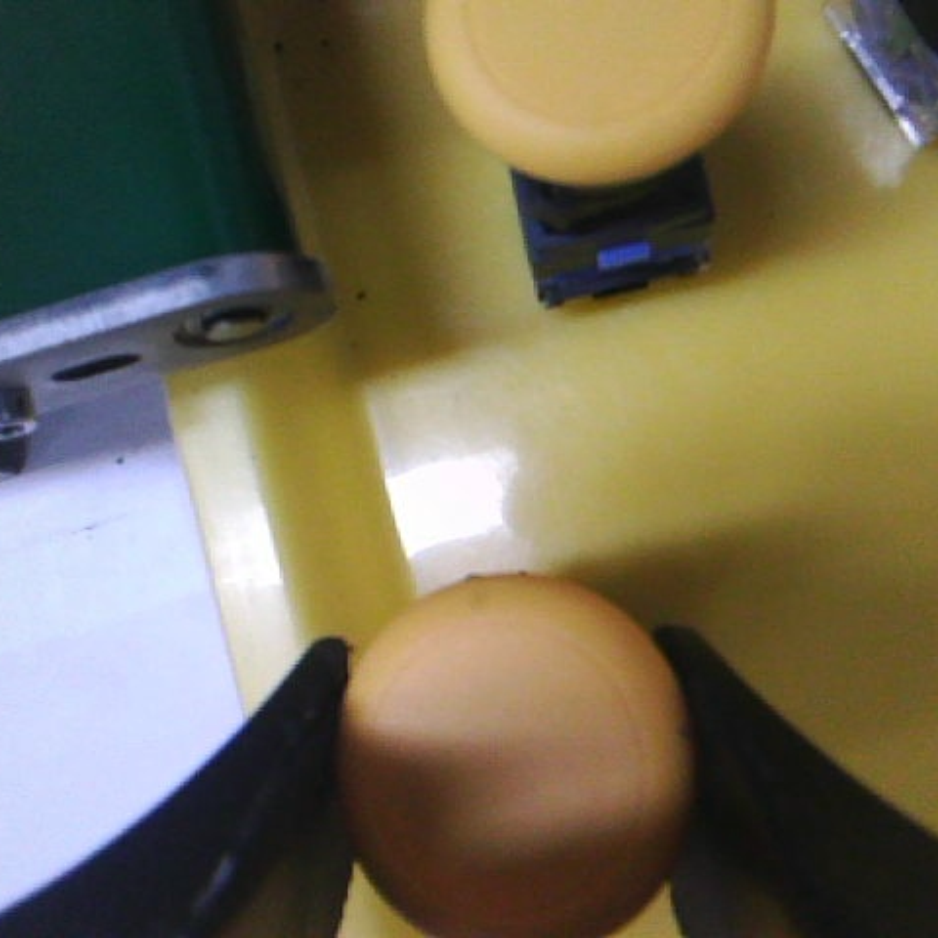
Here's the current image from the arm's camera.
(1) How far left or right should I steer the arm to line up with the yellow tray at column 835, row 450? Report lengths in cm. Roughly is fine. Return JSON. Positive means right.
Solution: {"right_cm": 6}
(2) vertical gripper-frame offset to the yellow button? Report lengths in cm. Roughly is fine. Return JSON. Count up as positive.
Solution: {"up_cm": 7}
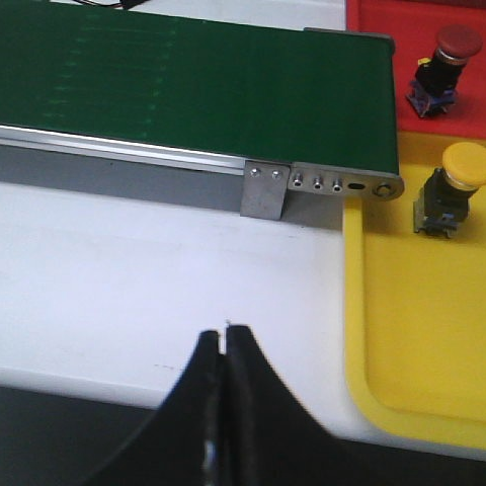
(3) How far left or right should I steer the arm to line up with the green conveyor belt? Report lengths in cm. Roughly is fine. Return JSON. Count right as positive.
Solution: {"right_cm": 3}
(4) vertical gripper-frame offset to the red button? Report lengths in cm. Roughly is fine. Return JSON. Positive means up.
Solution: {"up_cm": 7}
